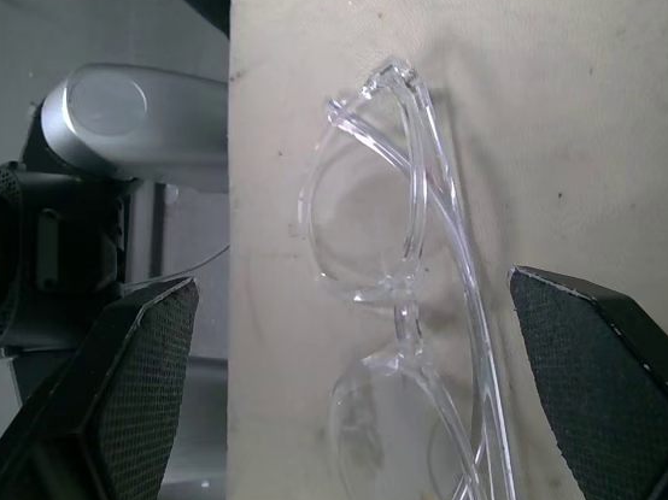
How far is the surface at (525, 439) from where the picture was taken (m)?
0.11 m.
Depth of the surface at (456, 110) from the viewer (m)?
0.13 m.
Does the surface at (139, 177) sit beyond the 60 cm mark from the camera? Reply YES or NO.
NO.
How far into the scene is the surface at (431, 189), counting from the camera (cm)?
13 cm.
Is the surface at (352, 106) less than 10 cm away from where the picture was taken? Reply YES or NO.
NO.
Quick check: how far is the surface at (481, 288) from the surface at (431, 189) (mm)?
29 mm.
